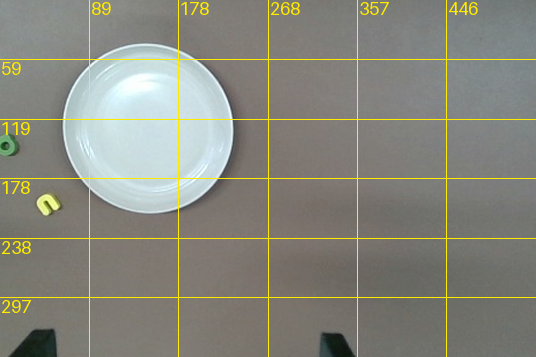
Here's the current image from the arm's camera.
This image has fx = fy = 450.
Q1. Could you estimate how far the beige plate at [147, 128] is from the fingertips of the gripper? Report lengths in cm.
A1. 40.5

